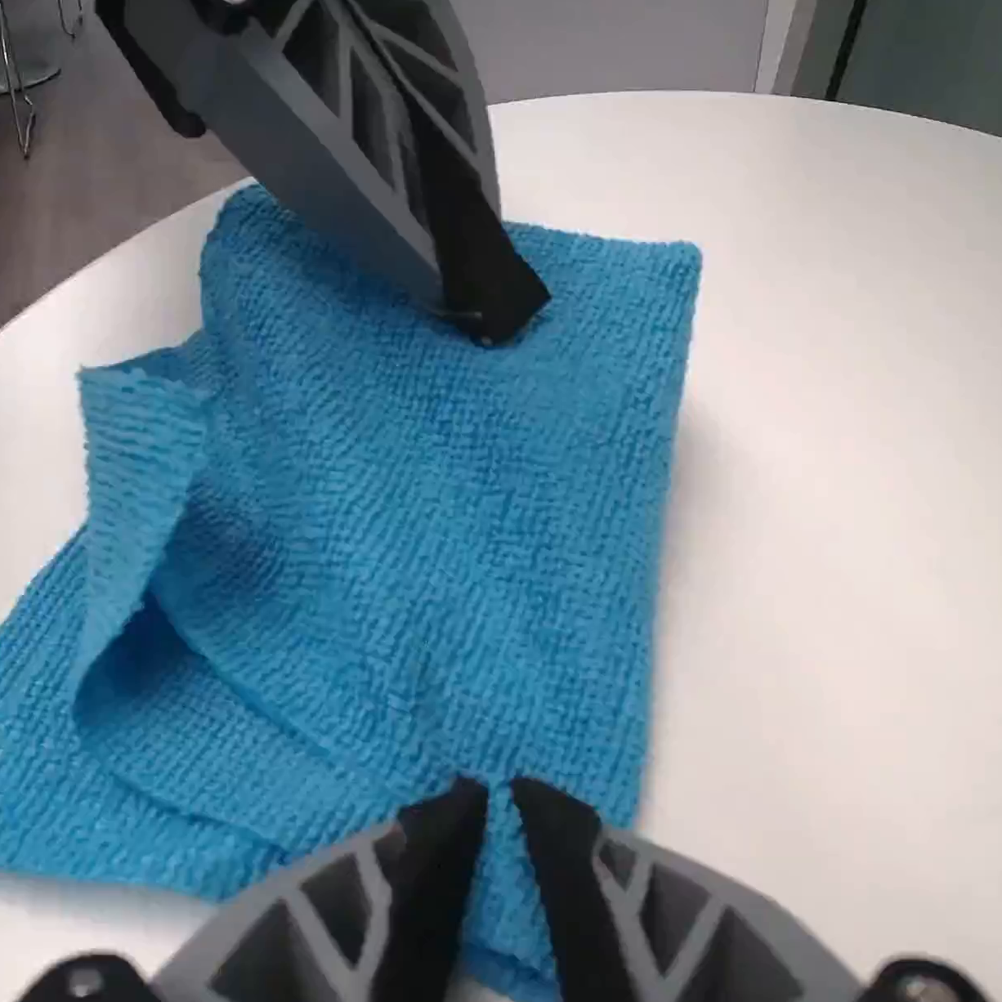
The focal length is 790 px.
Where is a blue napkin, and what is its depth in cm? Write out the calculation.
Location: (357, 574)
Endpoints: (88, 498), (651, 635)
Size in pixels = √((651 - 88)² + (635 - 498)²) = 579 px
Actual size ≈ 9.6 cm
Depth = focal length × actual size / size in pixels = 790 × 9.6 / 579 = 13.1 cm
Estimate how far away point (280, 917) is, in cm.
8.3
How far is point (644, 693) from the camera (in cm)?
13.3
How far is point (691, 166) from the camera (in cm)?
31.9
